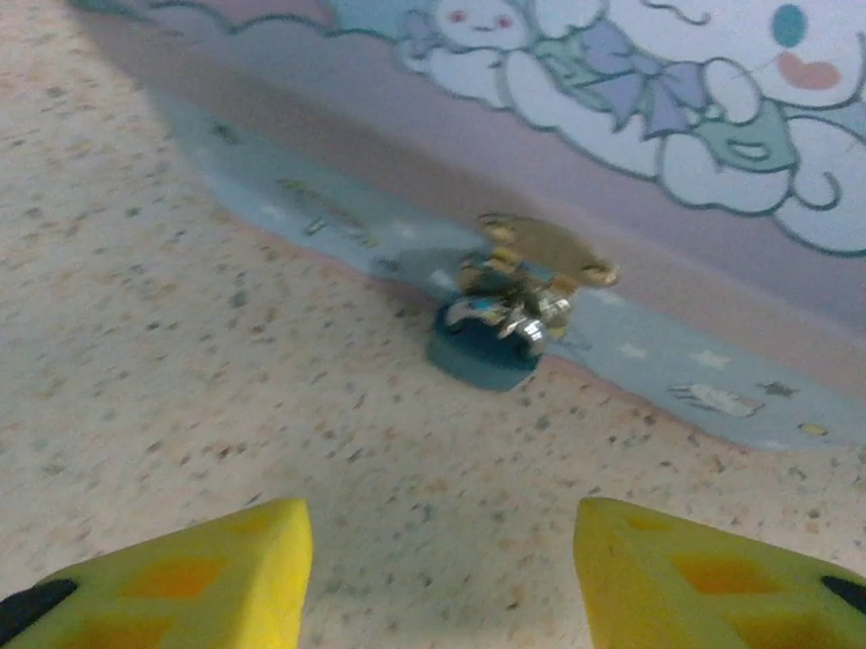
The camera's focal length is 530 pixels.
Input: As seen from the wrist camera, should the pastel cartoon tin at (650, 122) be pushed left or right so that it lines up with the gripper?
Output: left
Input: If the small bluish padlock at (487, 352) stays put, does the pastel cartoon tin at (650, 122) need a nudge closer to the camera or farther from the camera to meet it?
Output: farther
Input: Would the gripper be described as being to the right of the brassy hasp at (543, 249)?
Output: Nope.
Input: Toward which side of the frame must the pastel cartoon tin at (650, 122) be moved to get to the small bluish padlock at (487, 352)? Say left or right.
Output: left
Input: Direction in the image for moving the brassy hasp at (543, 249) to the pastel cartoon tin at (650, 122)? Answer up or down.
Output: up
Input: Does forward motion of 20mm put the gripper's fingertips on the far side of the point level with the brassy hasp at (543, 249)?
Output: Yep.
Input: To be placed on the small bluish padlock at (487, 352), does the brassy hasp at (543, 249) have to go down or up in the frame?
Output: down
